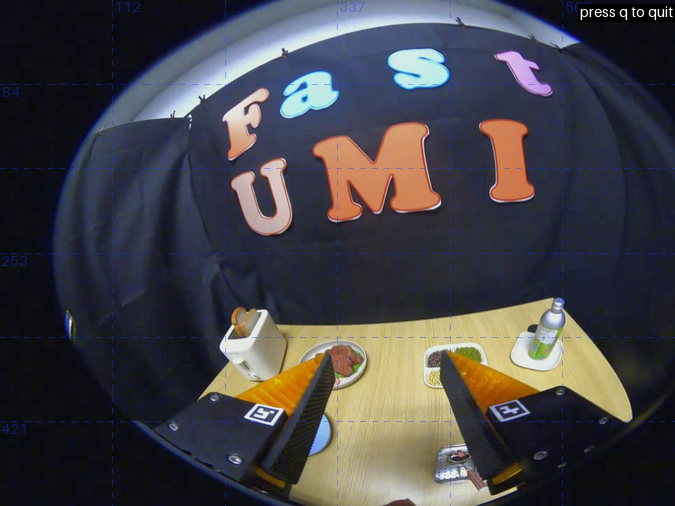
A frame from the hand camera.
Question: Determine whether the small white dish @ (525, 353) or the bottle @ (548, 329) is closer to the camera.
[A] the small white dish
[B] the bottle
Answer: [B]

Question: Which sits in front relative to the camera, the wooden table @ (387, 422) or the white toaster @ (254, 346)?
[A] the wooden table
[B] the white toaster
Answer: [A]

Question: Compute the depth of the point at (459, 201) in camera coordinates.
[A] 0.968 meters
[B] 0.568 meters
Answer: [B]

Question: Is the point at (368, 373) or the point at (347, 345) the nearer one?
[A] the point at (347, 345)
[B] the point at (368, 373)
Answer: [B]

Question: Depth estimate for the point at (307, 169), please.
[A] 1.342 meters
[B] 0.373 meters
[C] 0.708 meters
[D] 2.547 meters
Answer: [C]

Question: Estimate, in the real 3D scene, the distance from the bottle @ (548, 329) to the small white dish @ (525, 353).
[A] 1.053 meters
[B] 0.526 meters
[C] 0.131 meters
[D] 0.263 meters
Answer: [C]

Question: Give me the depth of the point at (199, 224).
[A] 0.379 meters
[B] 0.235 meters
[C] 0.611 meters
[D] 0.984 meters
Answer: [D]

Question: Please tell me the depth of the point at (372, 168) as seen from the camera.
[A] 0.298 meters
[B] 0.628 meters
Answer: [B]

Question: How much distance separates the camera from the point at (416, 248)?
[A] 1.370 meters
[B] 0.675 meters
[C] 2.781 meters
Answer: [B]

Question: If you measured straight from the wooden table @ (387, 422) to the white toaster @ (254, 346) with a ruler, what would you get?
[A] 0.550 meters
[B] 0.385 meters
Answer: [B]

